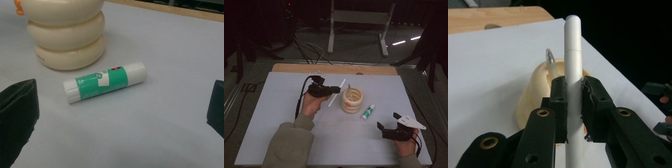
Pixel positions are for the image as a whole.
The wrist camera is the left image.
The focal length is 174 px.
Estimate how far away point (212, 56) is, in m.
0.256
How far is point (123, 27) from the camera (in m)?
0.328
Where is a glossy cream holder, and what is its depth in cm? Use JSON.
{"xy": [64, 24], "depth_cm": 19.0}
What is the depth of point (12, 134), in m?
0.066
